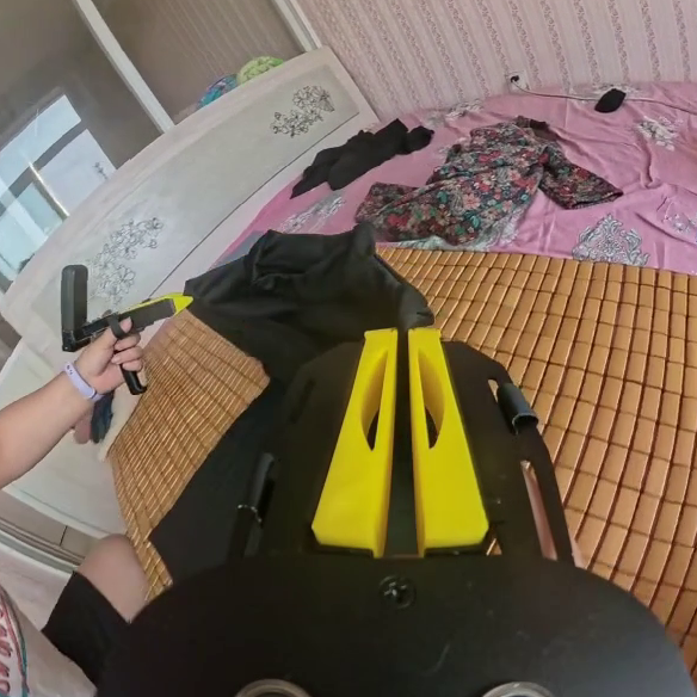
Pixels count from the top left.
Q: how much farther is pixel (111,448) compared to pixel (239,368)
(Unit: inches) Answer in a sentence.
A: Pixel (111,448) sits 5.0 inches further back.
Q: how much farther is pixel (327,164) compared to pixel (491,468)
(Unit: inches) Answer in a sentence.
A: Pixel (327,164) sits 42.5 inches further back.
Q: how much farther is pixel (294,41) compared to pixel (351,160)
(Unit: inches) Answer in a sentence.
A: Pixel (294,41) sits 7.1 inches further back.
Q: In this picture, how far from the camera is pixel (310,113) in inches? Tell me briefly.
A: Around 49.9 inches.
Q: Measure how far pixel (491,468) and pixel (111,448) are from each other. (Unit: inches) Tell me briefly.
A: Just about 40.4 inches.
